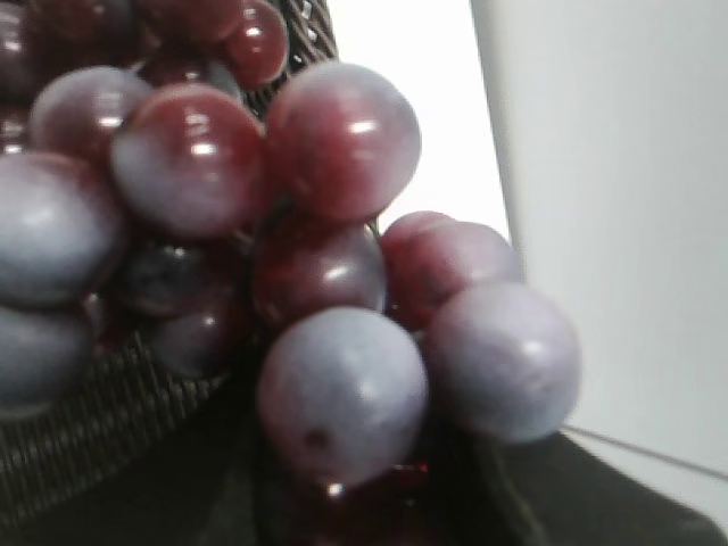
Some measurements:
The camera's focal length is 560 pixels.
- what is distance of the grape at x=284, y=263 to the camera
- 0.087 meters.
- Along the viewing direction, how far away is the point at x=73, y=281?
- 0.075 meters.
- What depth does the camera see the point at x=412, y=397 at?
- 0.075 meters.
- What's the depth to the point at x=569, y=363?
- 0.074 meters.
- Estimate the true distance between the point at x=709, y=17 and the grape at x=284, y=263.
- 0.472 meters.
